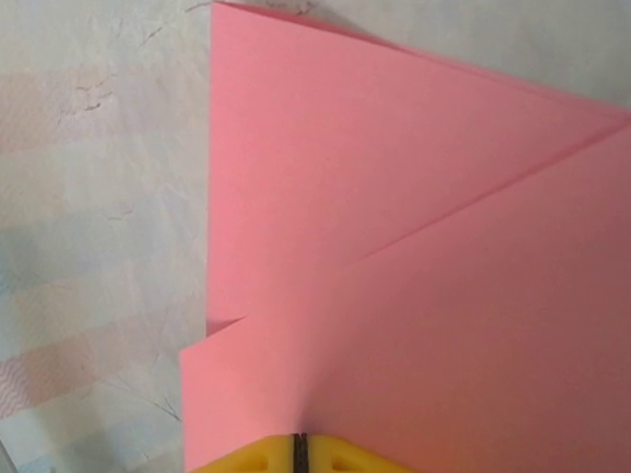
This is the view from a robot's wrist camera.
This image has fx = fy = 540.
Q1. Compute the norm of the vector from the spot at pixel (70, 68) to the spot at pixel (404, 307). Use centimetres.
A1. approx 10.6 cm

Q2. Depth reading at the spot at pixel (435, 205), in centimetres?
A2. Maybe 6.1 cm.

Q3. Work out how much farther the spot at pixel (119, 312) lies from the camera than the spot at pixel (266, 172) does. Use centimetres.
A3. Depth difference is 6.8 cm.

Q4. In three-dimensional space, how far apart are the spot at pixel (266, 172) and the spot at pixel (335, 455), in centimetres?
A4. I'd say 4.4 cm.

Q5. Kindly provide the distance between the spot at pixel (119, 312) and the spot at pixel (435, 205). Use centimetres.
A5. About 11.4 cm apart.

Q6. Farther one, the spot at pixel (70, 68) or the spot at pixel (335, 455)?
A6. I think the spot at pixel (70, 68).

